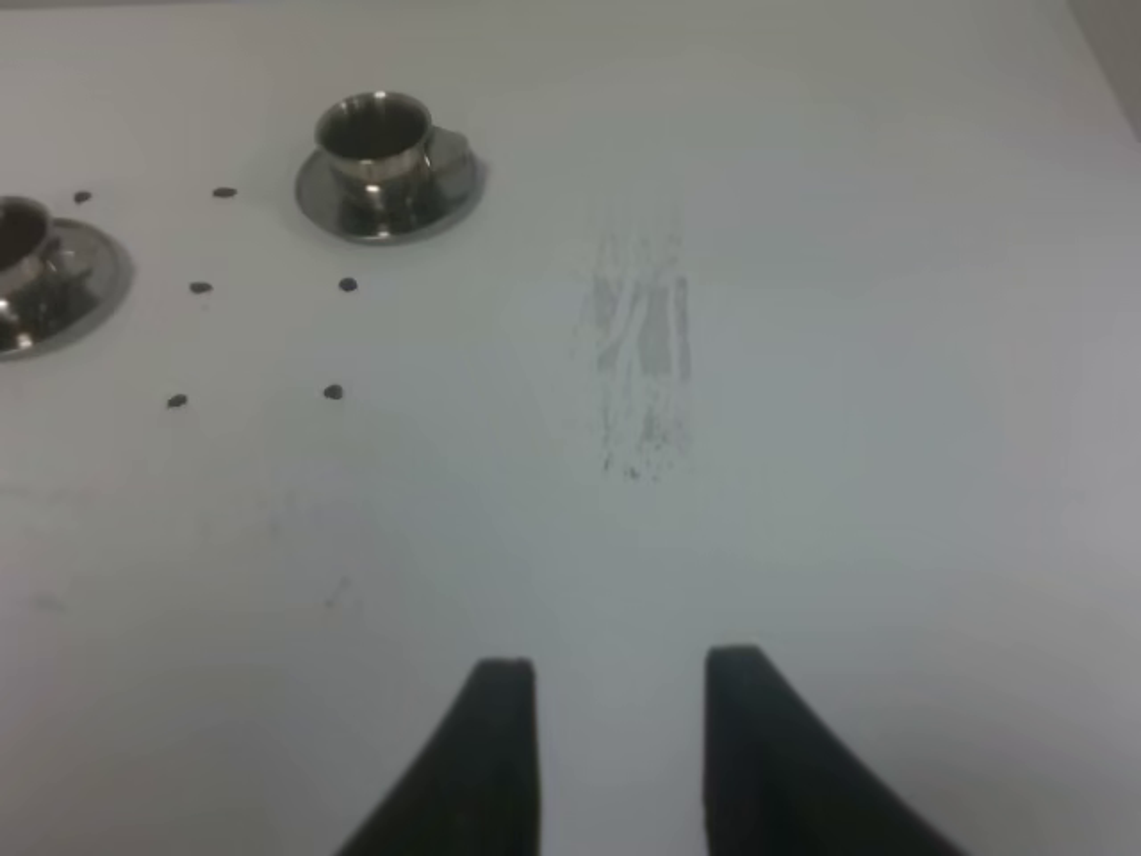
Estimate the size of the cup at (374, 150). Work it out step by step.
Physical size: about 5.2 cm
Opposite edges: (320, 148), (427, 153)
Size in the image = sqrt((427 - 320)^2 + (153 - 148)^2) = 107 px
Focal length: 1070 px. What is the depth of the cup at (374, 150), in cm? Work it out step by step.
Depth = focal length * physical size / size in the image = 1070 * 5.2 / 107 = 52.0 cm
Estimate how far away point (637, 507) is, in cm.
42.7
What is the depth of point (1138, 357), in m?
0.47
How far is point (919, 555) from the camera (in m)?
0.41
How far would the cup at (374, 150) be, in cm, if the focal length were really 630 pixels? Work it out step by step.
Depth = focal length * physical size / size in the image = 630 * 5.2 / 107 = 30.6 cm
